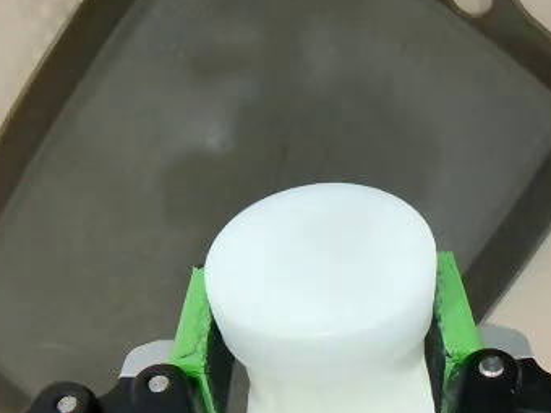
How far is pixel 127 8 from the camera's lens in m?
0.308

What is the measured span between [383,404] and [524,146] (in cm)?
23.9

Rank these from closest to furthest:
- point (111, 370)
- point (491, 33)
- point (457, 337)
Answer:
point (457, 337) → point (491, 33) → point (111, 370)

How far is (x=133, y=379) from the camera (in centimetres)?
11.0

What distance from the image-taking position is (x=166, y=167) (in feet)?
1.071

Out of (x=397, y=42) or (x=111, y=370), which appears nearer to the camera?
(x=397, y=42)

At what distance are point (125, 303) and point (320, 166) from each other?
0.462 ft

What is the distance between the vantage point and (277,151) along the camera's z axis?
0.323 m

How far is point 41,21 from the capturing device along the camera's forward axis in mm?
319

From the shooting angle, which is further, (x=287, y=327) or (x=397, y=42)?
(x=397, y=42)

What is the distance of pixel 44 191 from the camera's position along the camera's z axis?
331 millimetres

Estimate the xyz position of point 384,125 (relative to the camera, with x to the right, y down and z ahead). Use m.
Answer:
(0.060, -0.044, 0.318)

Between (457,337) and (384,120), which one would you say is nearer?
(457,337)

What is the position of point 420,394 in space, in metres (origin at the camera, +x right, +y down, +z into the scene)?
(0.033, 0.045, 0.131)

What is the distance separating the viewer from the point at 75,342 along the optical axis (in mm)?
348

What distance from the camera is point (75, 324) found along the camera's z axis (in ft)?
1.135

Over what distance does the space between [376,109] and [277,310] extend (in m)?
0.219

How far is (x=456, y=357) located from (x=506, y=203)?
238 mm

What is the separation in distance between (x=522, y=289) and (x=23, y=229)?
0.305 m

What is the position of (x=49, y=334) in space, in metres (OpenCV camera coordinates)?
(-0.143, 0.082, 0.348)

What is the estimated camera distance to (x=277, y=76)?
1.036 ft

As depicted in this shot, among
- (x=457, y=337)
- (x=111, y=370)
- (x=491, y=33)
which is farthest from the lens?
(x=111, y=370)

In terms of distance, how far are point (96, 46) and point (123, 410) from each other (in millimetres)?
252
